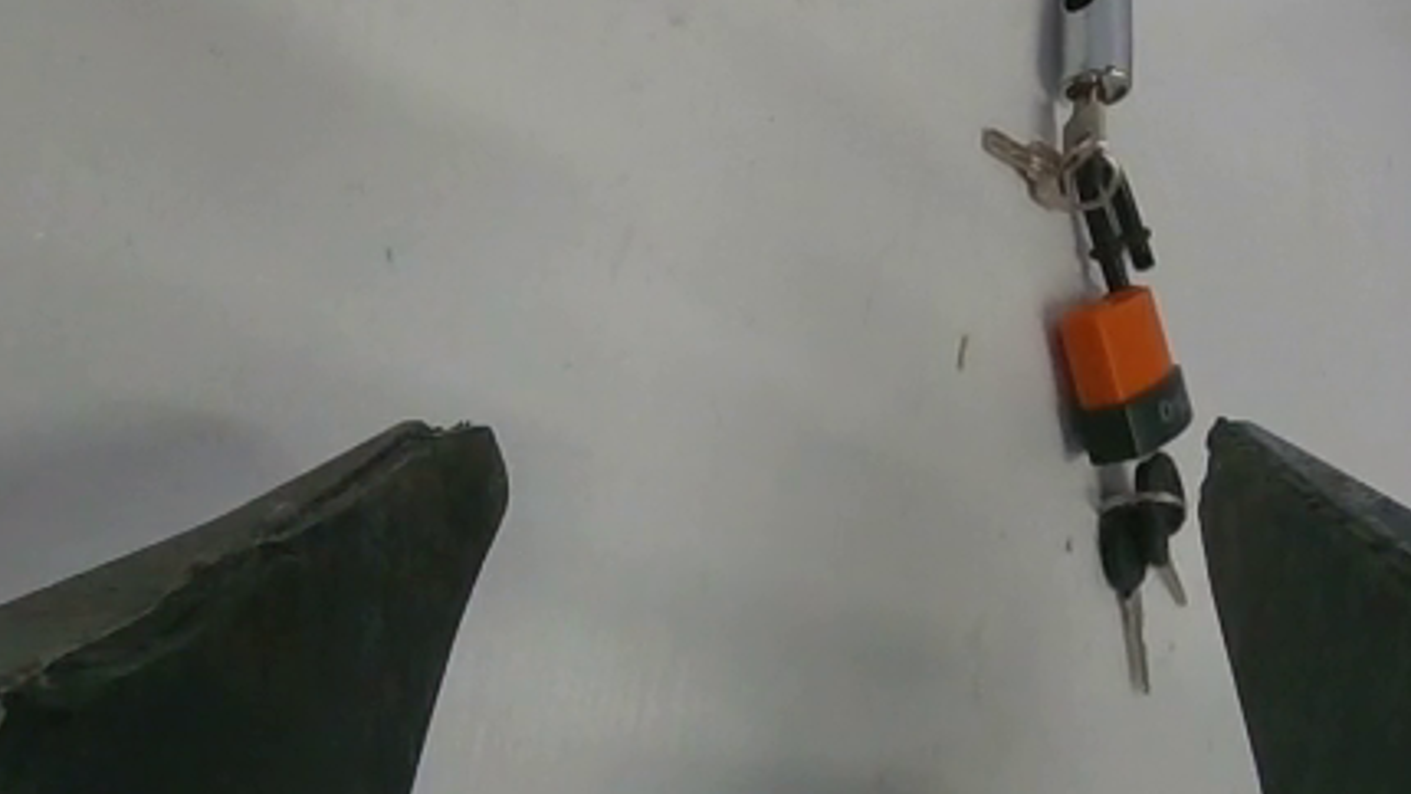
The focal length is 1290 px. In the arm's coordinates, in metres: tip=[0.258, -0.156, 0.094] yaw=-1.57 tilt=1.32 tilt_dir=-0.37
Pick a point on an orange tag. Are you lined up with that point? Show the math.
Orange tag: pixel (1120, 365)
Spot straight below the gripper: (416, 490)
Gap right in the picture ~ 0.202 m
Gap up in the picture ~ 0.050 m
Picture right, in the arm's axes = (cos(yaw), sin(yaw)) = (cos(-1.57), sin(-1.57)) = (0.001, -1.000)
Picture up, in the arm's axes = (-sin(yaw), cos(yaw)) = (1.000, 0.001)
Move = gap right * picture right + gap up * picture up = 0.202 * (0.001, -1.000) + 0.050 * (1.000, 0.001) = (0.050, -0.202) m
New position = tip + move = (0.258, -0.156) + (0.050, -0.202) = (0.308, -0.358) m
Length of the move = sqrt(0.050**2 + (-0.202)**2) = 0.208 m
Lined up (within 0.02 m)? 0.208 >= 0.02, so no
